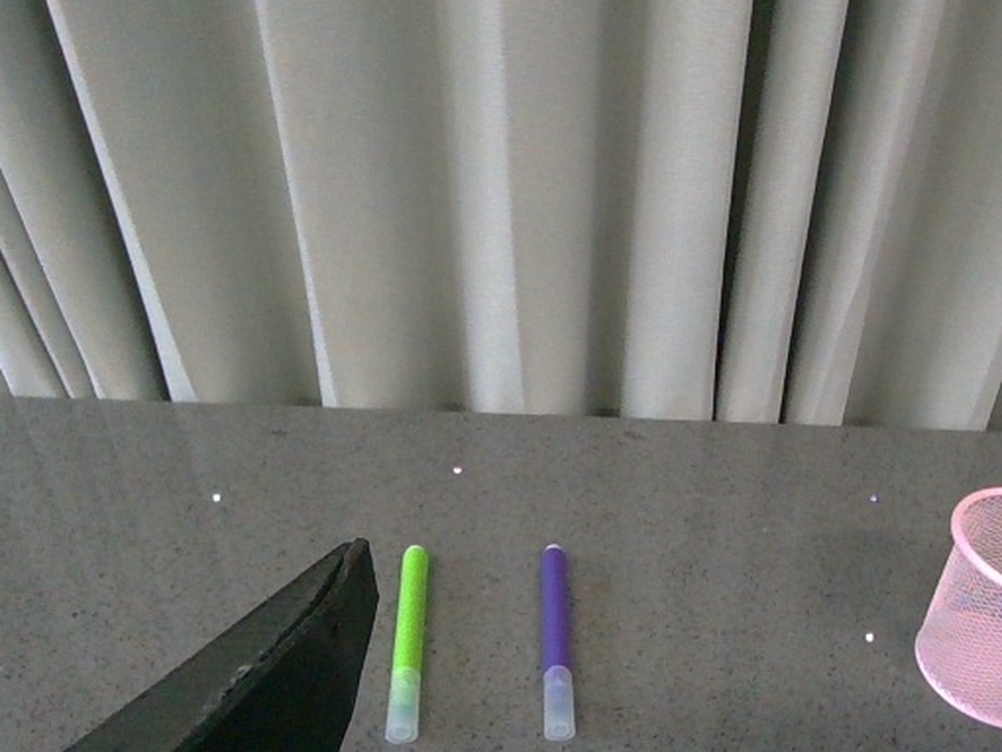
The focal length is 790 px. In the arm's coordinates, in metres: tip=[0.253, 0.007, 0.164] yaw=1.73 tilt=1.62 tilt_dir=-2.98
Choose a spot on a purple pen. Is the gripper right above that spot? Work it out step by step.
Purple pen: at (553, 641)
Spot straight below the gripper: below the image
Offset right in the image ≈ -0.036 m
Offset up in the image ≈ 0.252 m
Image right, in the arm's axes = (cos(yaw), sin(yaw)) = (cos(1.73), sin(1.73)) = (-0.159, 0.987)
Image up, in the arm's axes = (-sin(yaw), cos(yaw)) = (-0.987, -0.159)
Move = offset right * image right + offset up * image up = -0.036 * (-0.159, 0.987) + 0.252 * (-0.987, -0.159) = (-0.243, -0.076) m
New position = tip + move = (0.253, 0.007) + (-0.243, -0.076) = (0.010, -0.069) m
Distance to move = sqrt((-0.243)^2 + (-0.076)^2) = 0.255 m
Lined up (within 0.02 m)? 0.255 >= 0.02, so no
